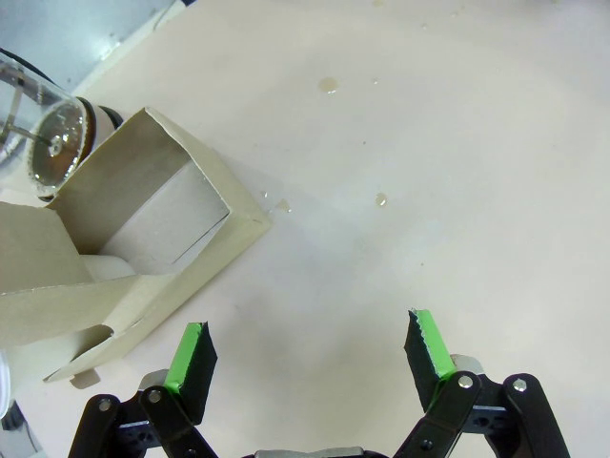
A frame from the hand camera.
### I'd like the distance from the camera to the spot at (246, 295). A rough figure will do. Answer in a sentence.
It's 0.25 m away.

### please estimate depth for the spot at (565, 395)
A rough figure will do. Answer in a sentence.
It's about 0.20 m away.

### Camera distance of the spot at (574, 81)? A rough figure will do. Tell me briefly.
Somewhere near 0.22 m.

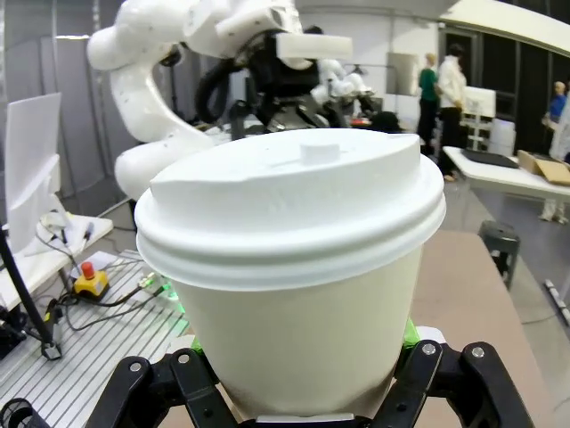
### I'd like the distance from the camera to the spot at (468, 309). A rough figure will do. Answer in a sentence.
It's 0.53 m away.

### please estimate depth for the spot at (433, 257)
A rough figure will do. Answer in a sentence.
It's about 0.70 m away.

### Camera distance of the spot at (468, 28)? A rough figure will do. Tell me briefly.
Somewhere near 4.60 m.

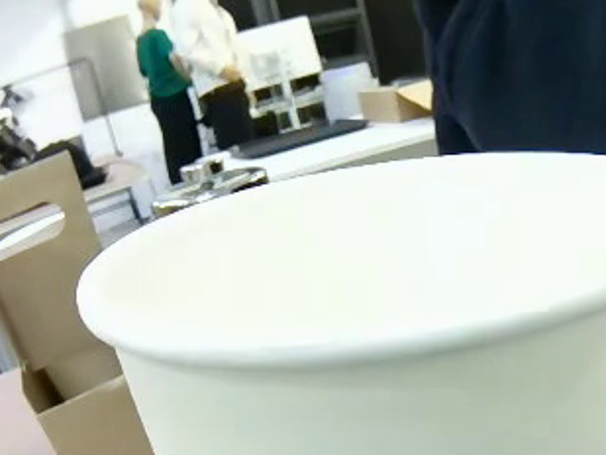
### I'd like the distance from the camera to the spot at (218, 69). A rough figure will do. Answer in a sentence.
It's 4.09 m away.

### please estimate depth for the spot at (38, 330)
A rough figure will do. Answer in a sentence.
It's about 0.48 m away.

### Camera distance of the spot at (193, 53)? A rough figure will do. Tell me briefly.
Somewhere near 4.05 m.

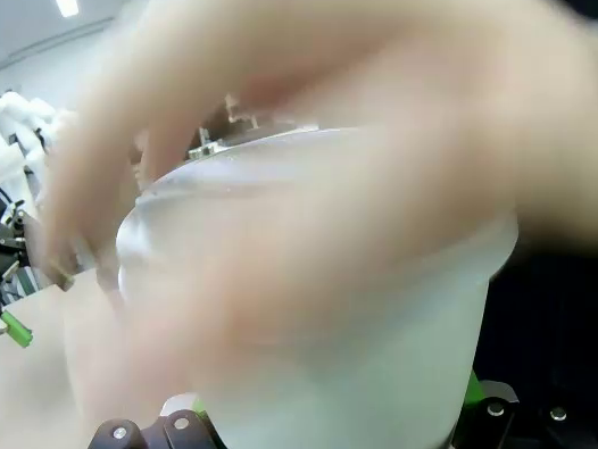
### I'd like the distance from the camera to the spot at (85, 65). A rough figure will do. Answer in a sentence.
It's 5.24 m away.

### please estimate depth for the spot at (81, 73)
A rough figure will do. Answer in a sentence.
It's about 5.24 m away.

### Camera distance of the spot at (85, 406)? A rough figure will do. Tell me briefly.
Somewhere near 0.36 m.

